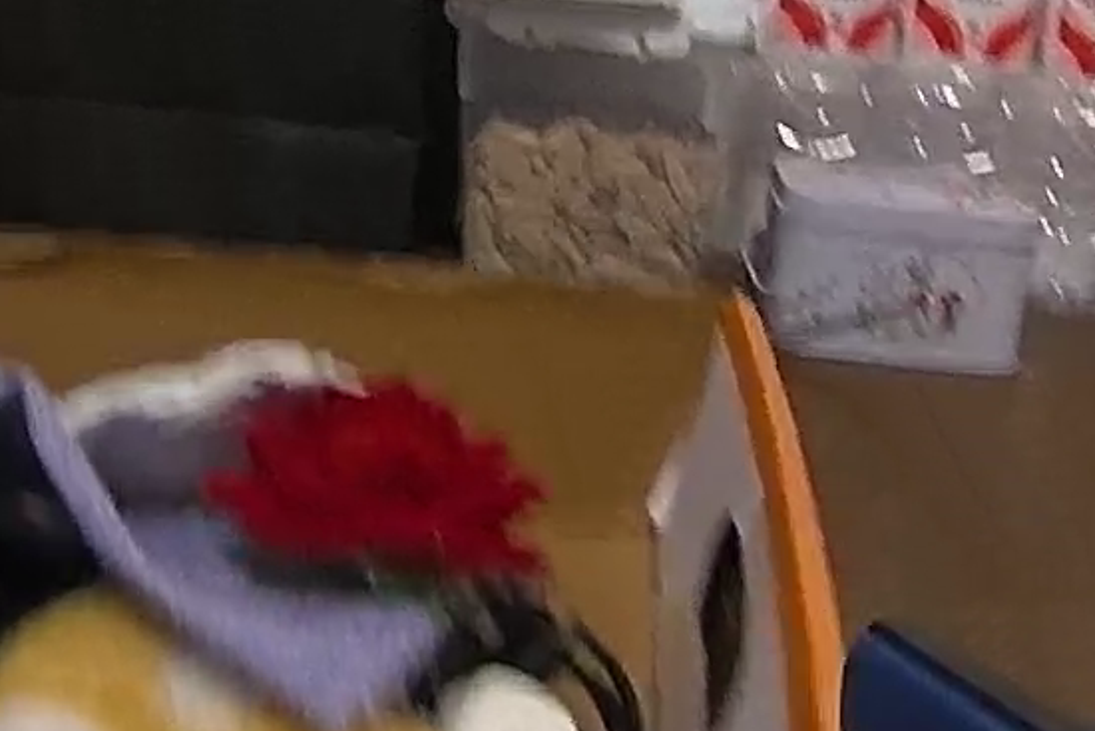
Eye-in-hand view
**Question:** Would the right arm have the shorter reach to the small tin at (902, 267), if arms stood at the photo's left and right edges?
A. yes
B. no
**Answer:** A

**Question:** Suppose two copies of the purple cloth at (206, 576) slid sideways at the same speed in opposite directions. Which way, right or left, is the one that exits the photo first going?
A. left
B. right
**Answer:** A

